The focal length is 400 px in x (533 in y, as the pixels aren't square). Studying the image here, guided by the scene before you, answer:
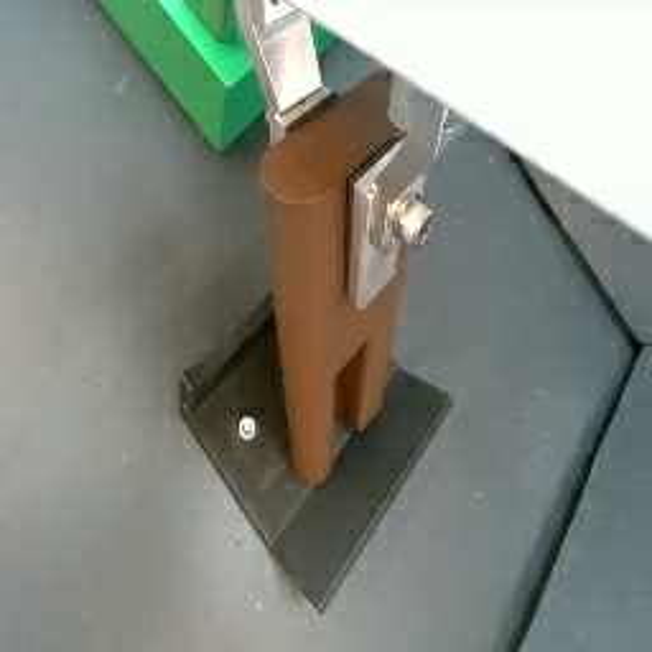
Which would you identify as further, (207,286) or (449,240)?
(449,240)

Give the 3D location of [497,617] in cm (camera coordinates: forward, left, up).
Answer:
(26.1, -11.9, -14.5)

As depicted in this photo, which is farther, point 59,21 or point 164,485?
point 59,21

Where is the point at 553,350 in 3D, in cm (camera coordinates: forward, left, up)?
(33.1, -19.8, -1.5)

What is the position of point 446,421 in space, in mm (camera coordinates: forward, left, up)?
(282, -91, -51)

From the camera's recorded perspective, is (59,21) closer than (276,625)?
No

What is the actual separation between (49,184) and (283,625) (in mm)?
232

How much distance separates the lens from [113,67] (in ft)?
0.845

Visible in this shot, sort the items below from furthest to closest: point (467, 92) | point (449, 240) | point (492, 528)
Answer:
point (449, 240) → point (492, 528) → point (467, 92)

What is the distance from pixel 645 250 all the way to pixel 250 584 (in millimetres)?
377

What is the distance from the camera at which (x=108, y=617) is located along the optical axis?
7.62 inches

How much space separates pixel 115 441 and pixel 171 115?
0.161 m

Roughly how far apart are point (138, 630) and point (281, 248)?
16.9 cm

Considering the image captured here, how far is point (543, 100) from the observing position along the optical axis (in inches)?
2.42

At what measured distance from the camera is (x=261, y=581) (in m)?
0.220

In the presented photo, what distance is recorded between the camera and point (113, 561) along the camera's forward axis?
199 mm

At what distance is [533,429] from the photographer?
1.002ft

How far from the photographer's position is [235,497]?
0.730ft

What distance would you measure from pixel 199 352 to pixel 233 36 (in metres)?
0.142

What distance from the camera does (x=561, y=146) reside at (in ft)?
0.206

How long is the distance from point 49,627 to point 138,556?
0.042 m

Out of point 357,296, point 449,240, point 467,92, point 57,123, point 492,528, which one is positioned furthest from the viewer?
point 449,240

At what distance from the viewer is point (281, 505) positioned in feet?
0.738
